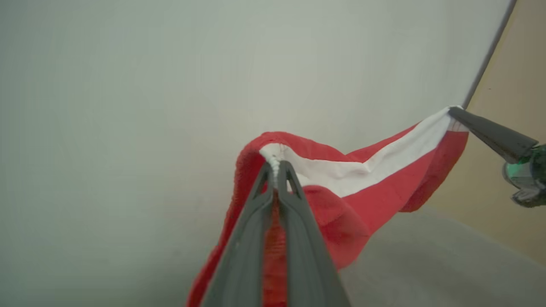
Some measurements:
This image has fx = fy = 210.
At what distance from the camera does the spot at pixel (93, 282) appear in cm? 25.2
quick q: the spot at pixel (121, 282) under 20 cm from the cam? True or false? false
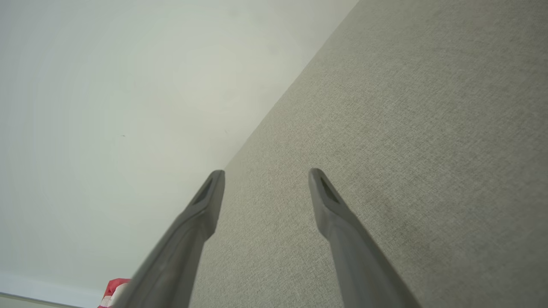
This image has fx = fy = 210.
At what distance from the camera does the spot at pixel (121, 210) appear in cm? 75.2
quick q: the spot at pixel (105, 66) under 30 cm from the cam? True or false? false
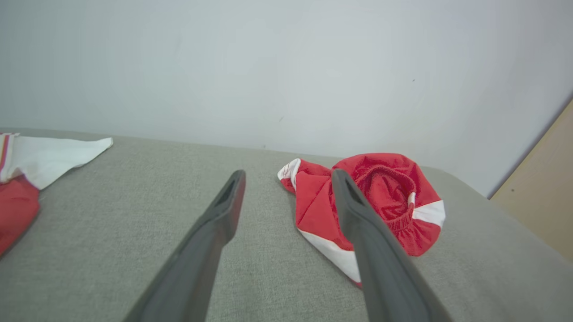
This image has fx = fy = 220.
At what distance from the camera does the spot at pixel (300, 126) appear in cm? 63.9
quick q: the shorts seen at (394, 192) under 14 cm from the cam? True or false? false
